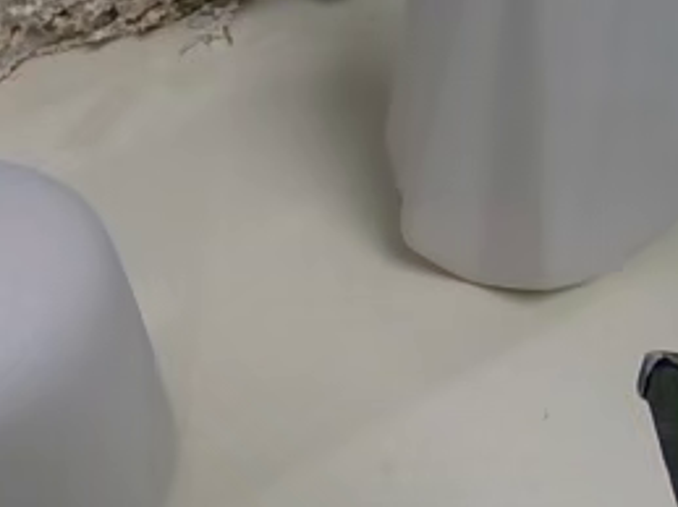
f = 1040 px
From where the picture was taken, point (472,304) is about 270 mm away.
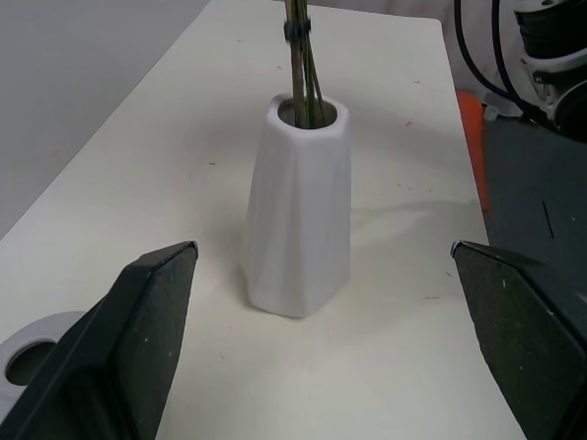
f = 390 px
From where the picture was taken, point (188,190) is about 341 mm away.
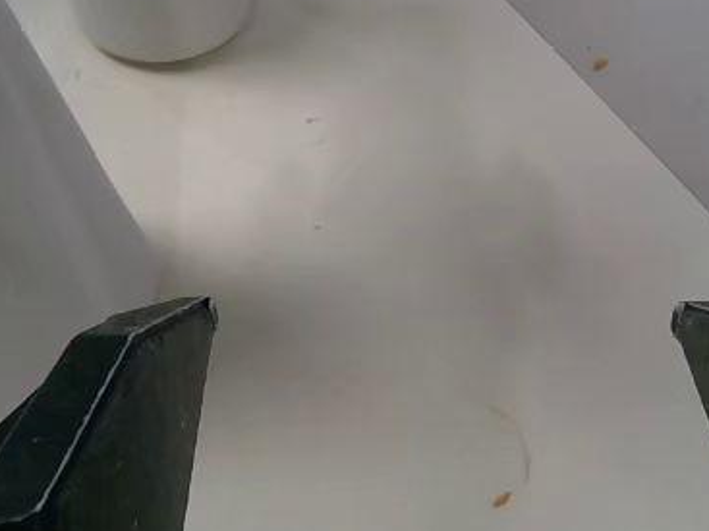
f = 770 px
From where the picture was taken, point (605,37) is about 337 mm away.
